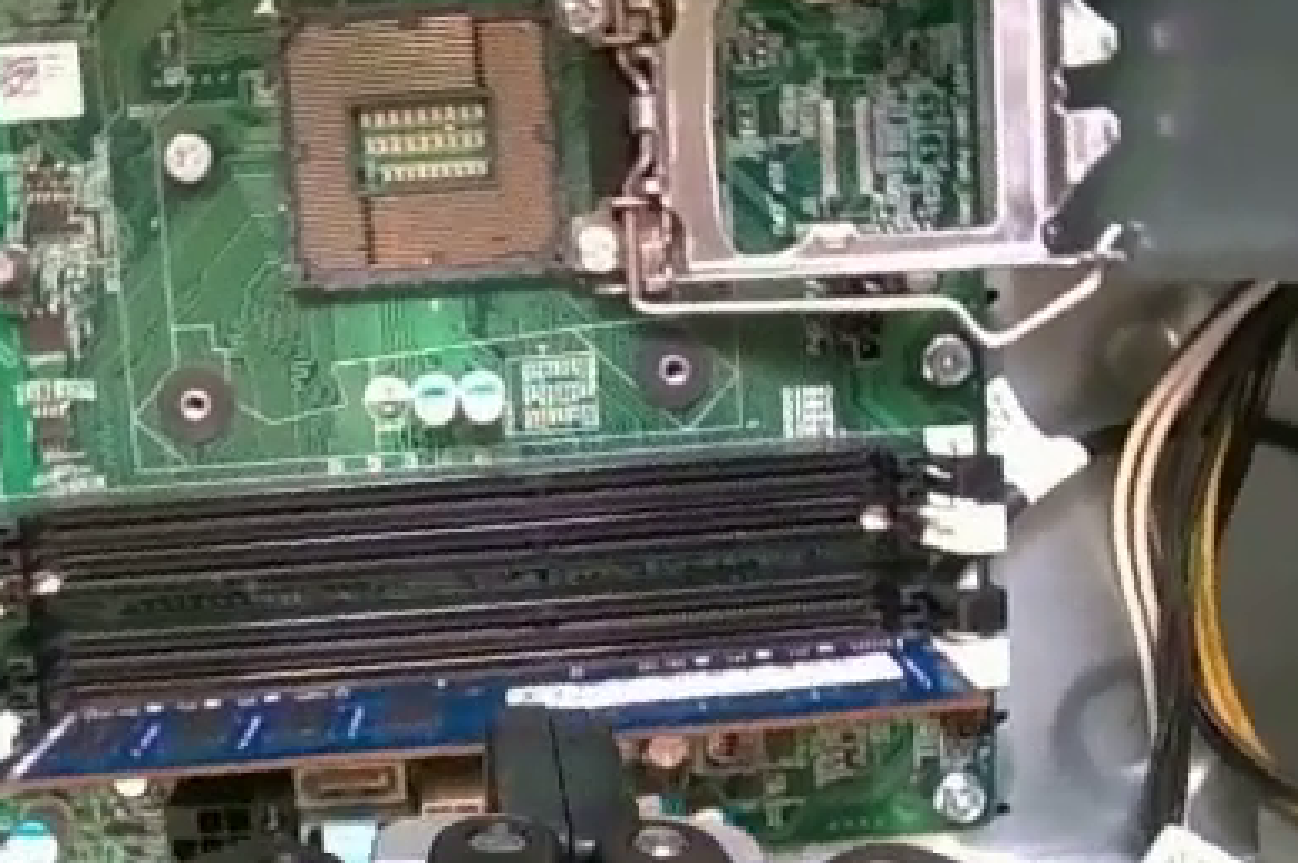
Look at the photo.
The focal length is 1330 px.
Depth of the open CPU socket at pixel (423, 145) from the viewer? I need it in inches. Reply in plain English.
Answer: Looking through the camera, the open CPU socket at pixel (423, 145) is about 7.9 in away.
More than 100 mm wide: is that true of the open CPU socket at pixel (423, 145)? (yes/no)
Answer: No
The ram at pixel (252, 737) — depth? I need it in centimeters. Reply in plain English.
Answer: The estimated depth of the ram at pixel (252, 737) from the camera is 18.7 cm.
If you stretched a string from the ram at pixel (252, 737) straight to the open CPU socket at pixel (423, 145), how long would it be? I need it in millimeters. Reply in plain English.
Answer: The distance separating the ram at pixel (252, 737) and the open CPU socket at pixel (423, 145) is roughly 91 mm.
